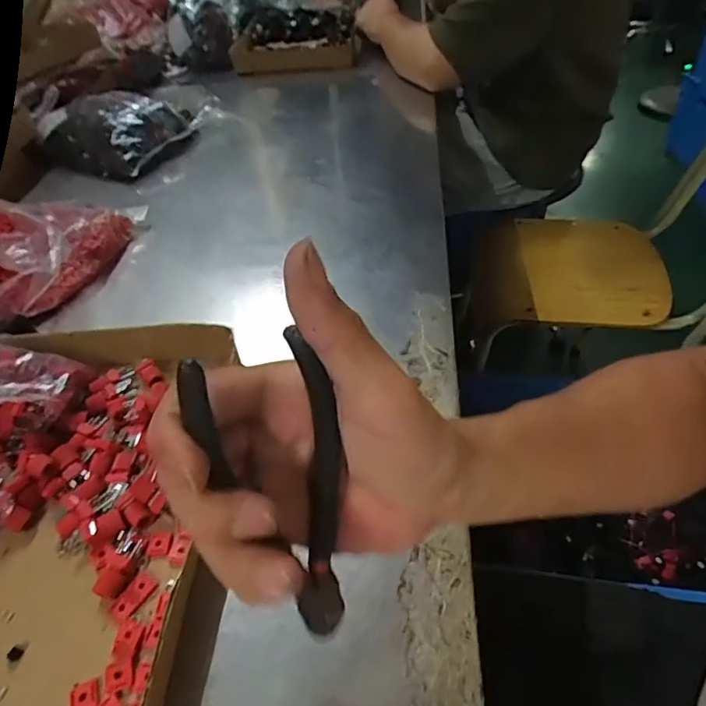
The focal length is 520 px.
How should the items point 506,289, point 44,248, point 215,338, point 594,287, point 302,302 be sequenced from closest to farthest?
point 302,302, point 215,338, point 44,248, point 594,287, point 506,289

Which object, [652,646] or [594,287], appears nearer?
[652,646]

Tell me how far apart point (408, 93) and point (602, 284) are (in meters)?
0.50

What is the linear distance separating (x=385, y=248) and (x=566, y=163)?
31.89 inches

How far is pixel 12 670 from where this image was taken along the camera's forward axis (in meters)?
0.27

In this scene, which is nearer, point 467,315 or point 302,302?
point 302,302

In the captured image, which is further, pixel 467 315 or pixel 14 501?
pixel 467 315

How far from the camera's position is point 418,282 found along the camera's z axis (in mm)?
478

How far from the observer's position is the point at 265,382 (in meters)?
0.19

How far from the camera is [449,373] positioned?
40.1cm

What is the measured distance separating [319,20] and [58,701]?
1140 mm

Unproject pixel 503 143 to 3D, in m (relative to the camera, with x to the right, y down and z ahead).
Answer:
(0.303, -0.423, 1.042)

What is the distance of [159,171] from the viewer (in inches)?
28.51

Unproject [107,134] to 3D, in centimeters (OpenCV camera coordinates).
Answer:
(-32.7, -29.2, 68.9)

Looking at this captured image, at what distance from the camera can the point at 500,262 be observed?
4.265 ft

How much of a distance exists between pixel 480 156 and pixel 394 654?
0.97 meters

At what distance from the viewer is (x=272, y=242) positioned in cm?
60.3

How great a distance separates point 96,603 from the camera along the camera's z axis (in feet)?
0.95

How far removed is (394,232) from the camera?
1.814 feet

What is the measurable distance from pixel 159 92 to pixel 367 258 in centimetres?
78.2

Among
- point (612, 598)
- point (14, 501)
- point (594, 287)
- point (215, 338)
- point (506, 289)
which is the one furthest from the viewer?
point (506, 289)

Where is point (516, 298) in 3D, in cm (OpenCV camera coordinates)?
(43.7, -14.7, 138.2)

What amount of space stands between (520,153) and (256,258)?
2.354 ft
